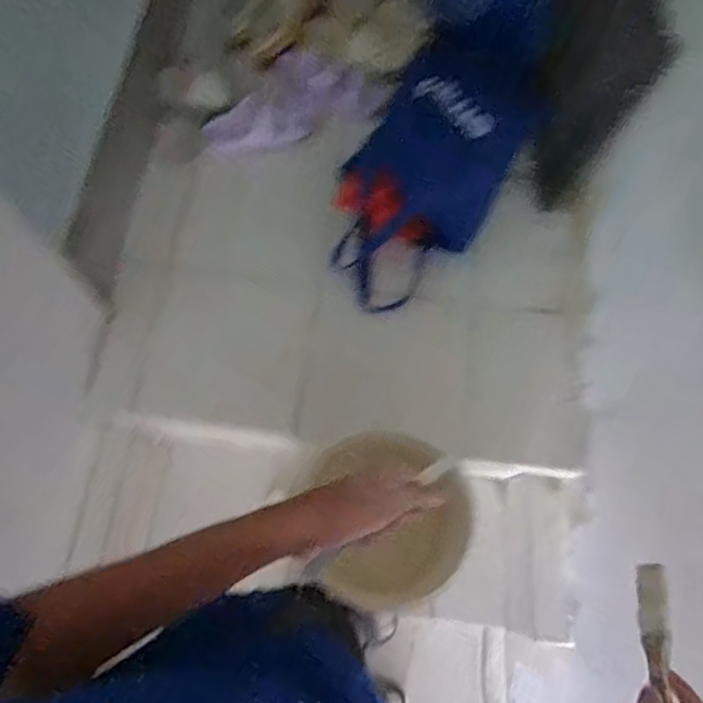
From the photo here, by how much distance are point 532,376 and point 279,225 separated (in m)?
0.726

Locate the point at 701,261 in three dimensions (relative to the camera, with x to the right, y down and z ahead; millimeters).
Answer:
(478, -123, 754)

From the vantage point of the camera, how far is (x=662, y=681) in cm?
44.2

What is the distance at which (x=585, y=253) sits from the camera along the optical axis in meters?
1.030

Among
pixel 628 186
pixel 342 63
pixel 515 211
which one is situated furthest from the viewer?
pixel 342 63

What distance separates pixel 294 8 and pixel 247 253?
61.3cm

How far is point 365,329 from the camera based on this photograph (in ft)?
3.667

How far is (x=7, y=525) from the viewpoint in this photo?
1.064 metres

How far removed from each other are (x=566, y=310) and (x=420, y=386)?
1.037 feet

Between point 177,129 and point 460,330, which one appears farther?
point 177,129

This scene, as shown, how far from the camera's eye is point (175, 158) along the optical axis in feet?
4.246

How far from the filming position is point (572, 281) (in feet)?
3.419

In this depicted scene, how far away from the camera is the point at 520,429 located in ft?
3.557

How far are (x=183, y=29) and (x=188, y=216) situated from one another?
0.422m

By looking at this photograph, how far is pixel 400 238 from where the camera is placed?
3.656 ft

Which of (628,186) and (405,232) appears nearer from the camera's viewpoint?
(628,186)

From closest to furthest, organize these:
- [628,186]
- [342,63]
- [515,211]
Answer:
1. [628,186]
2. [515,211]
3. [342,63]

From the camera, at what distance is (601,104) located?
3.307 feet

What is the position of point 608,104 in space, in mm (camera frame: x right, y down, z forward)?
(465, -448, 998)

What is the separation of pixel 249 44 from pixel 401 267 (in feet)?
2.283

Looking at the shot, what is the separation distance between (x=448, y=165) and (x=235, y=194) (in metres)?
0.537

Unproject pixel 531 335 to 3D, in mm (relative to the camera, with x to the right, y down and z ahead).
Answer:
(351, -32, 1075)

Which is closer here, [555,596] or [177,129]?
[555,596]
